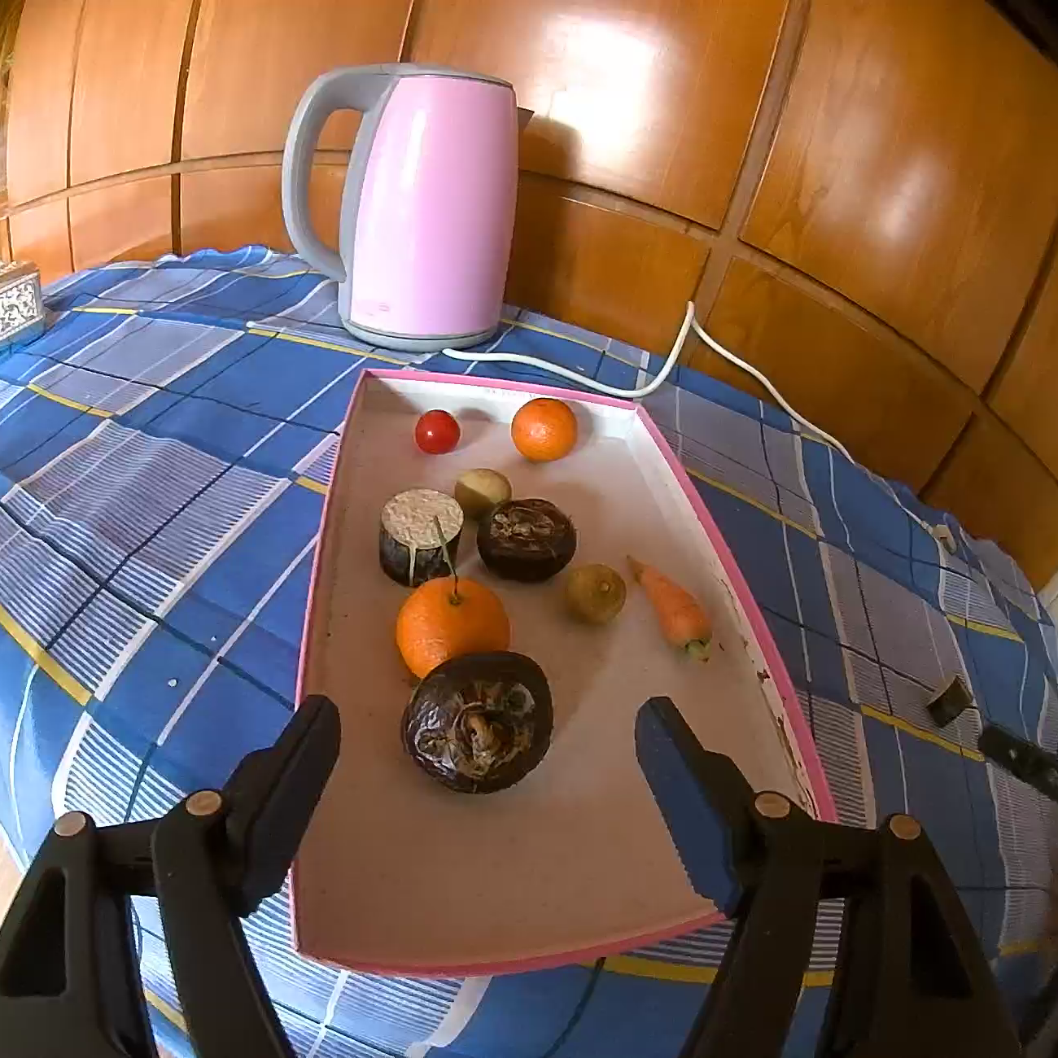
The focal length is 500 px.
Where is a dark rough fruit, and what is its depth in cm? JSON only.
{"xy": [478, 721], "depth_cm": 14.2}
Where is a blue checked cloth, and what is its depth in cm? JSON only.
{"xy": [93, 526], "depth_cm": 20.3}
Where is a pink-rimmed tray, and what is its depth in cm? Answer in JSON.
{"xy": [419, 880], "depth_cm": 13.5}
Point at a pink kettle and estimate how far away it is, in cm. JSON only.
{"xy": [429, 200], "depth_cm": 29.4}
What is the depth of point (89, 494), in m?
0.219
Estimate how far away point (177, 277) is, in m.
0.487
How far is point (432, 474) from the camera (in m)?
0.271
